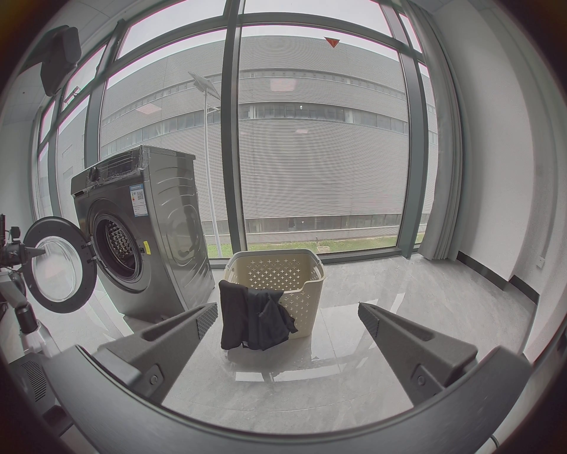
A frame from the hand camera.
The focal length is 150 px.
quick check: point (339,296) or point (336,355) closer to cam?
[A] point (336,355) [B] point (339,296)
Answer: A
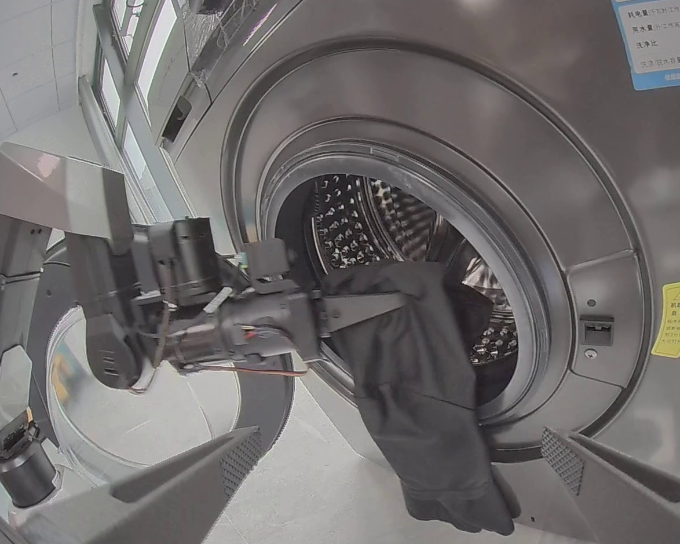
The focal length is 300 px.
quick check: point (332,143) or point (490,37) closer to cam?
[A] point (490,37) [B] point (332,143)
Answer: A
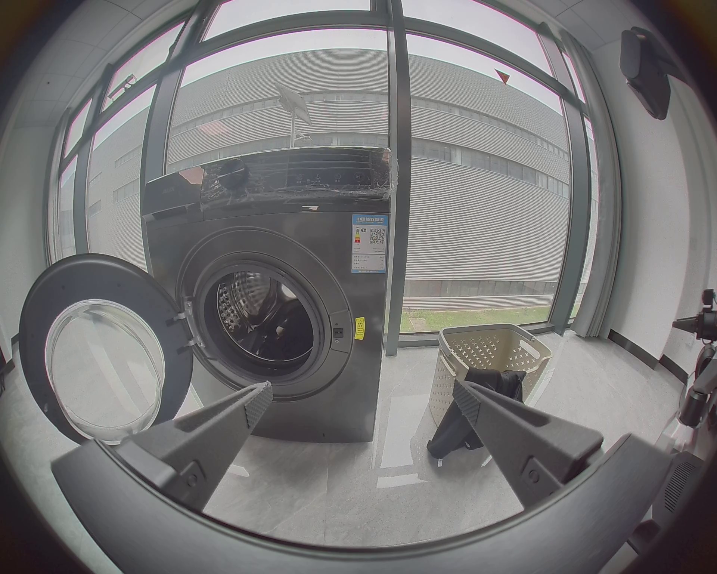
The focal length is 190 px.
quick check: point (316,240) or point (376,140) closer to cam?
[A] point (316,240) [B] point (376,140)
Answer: A
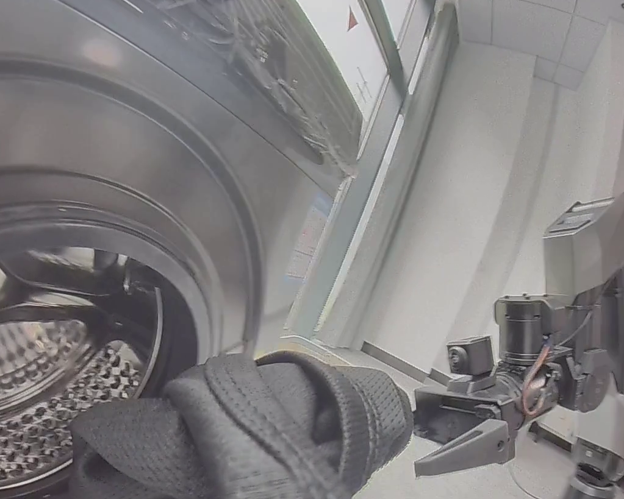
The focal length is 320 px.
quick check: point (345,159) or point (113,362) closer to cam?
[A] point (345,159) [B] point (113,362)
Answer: A
